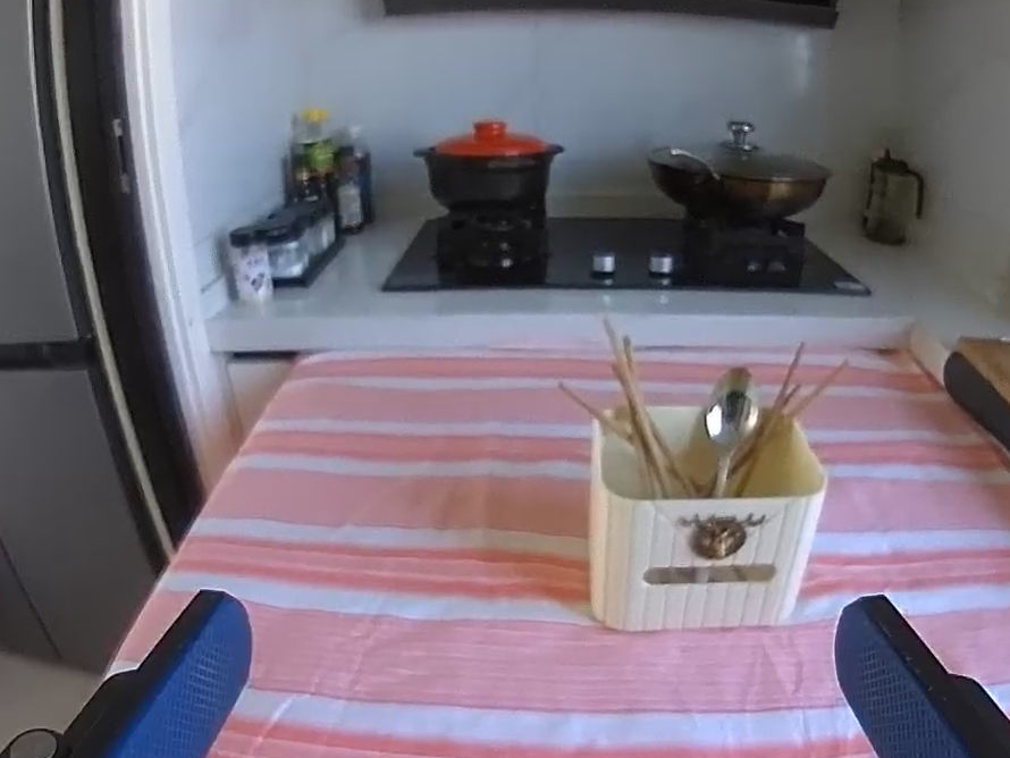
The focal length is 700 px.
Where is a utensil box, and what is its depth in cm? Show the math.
Pixel: (667, 562)
Edges: (590, 527), (816, 527)
Size in pixels = 816 - 590 = 226 px
Real size ≈ 15.8 cm
Distance = focal length · real size / size in pixels = 700 · 15.8 / 226 = 48.9 cm
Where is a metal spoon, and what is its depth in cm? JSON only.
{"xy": [730, 413], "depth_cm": 53.3}
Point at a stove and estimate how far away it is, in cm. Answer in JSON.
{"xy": [465, 250], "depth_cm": 111.7}
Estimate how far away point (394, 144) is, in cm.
136.3
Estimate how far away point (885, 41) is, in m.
1.228
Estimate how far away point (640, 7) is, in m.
1.166
